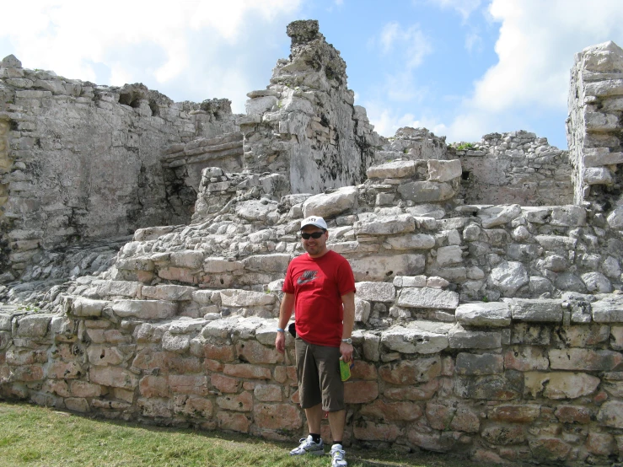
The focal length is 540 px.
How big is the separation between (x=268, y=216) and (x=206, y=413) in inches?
74.4

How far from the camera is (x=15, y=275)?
693 cm

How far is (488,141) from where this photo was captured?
1337cm

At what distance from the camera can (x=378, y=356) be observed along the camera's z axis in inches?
147

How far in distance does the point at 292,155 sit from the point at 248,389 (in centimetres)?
370

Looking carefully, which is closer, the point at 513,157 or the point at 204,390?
the point at 204,390

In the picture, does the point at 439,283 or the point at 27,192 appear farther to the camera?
the point at 27,192

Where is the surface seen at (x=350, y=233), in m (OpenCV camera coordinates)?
(0.32, 0.00, 4.51)

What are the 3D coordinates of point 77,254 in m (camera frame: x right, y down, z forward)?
(-3.01, 0.28, 6.92)

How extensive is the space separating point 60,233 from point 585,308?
21.8 ft

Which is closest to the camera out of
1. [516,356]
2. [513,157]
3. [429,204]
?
[516,356]

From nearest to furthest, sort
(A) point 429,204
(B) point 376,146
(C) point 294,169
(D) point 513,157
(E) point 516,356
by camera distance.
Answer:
(E) point 516,356
(A) point 429,204
(C) point 294,169
(B) point 376,146
(D) point 513,157

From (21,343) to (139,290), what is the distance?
1.23 metres

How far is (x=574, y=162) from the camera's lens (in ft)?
17.5

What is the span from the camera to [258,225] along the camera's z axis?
5.18 metres

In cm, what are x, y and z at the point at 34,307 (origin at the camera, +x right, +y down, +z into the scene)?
(-287, 76, 558)

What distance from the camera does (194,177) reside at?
29.7 feet

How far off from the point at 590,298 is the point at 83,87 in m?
7.19

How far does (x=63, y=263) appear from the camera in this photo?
688cm

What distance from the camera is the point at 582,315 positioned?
352 centimetres

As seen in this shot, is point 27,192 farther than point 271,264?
Yes

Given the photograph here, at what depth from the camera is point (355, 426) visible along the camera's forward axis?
12.5 ft

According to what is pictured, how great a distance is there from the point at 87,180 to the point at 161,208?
1485mm
